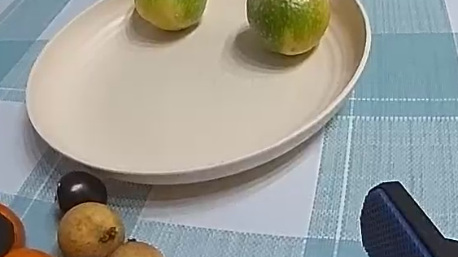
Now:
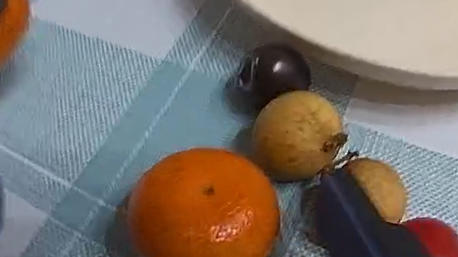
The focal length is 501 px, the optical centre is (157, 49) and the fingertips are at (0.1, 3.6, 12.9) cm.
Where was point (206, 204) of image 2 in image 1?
out of view
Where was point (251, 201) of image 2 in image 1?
out of view
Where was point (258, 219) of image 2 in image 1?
out of view
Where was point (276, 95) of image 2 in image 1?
[69, 208]
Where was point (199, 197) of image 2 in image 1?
out of view
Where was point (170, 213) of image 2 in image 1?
out of view
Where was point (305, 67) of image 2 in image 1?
[100, 184]
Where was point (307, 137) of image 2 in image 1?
[84, 233]
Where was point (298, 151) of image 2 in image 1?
[80, 244]
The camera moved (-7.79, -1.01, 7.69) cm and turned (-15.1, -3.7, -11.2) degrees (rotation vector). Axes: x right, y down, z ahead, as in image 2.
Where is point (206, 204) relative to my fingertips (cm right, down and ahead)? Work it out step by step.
Same point in image 1: out of view, so can't triangulate
Depth ≈ 13.8 cm
Right of the camera = (x − centre x) × depth / focal length = (206 − 157) × 13.8 / 501 = 1.3 cm
Down from the camera = (y − centre y) × depth / focal length = (204 − 49) × 13.8 / 501 = 4.3 cm
From the fingertips = (right, down, depth) − fingertips = (1.3, 4.3, 13.8) − (0.1, 3.6, 12.9) = (1.2, 0.7, 0.9) cm
Would the fingertips close on that exact spot? maybe
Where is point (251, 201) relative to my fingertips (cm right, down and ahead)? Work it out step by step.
Same point in image 1: out of view, so can't triangulate
Depth ≈ 14.1 cm
Right of the camera ≈ 2.8 cm
Down from the camera ≈ 4.5 cm
From the fingertips = (right, down, depth) − fingertips = (2.8, 4.5, 14.1) − (0.1, 3.6, 12.9) = (2.7, 0.9, 1.2) cm
Would the fingertips close on that exact spot? maybe
